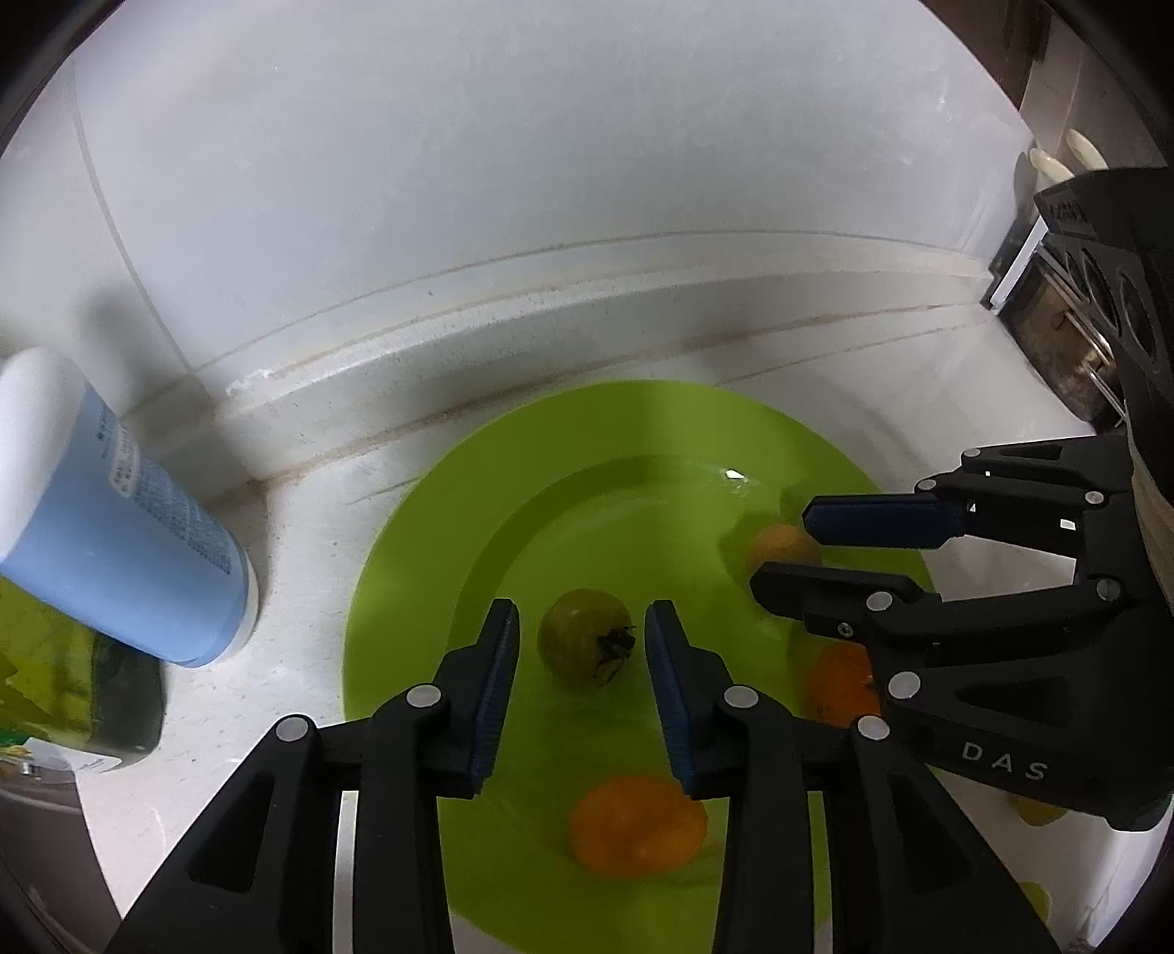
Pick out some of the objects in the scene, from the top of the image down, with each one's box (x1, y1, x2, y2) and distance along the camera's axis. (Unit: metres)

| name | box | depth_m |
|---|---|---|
| green plate | [344, 381, 875, 954] | 0.174 |
| green tomato | [538, 589, 635, 692] | 0.118 |

